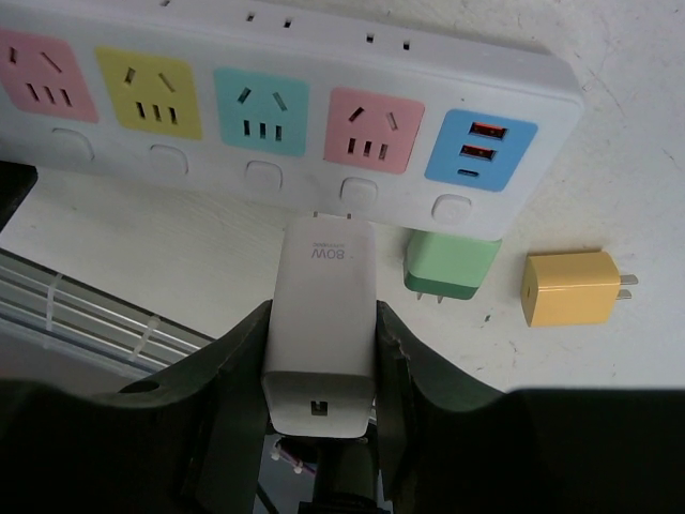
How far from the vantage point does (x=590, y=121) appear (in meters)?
0.186

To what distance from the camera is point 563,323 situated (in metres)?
0.244

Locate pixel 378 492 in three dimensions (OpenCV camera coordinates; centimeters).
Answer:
(3.3, 21.2, 38.5)

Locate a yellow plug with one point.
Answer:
(569, 288)

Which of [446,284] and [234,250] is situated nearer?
[446,284]

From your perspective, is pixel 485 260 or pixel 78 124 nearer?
pixel 78 124

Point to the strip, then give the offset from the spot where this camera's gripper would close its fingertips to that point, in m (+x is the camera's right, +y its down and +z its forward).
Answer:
(320,43), offset (-0.001, -0.092, -0.006)

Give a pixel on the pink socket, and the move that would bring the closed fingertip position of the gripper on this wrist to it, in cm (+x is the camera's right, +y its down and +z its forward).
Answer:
(367, 131), offset (1.6, -6.8, 1.4)

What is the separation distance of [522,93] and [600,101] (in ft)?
0.189

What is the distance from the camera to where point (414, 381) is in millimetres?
79

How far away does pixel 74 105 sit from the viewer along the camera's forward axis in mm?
166

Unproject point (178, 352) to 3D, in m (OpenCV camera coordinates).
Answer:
(-0.140, 0.076, 0.355)

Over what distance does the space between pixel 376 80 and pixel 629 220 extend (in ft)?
0.535

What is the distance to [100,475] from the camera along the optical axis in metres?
0.045

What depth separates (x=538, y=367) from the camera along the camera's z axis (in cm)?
32.4

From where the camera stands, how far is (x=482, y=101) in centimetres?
15.1

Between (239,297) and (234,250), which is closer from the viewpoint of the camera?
(234,250)

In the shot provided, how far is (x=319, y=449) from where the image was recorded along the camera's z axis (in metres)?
0.430

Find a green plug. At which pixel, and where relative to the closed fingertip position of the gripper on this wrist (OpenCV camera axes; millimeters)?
(450, 268), offset (62, -14, 70)

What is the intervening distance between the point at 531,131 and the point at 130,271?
25.7 centimetres

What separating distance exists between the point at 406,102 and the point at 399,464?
0.407ft
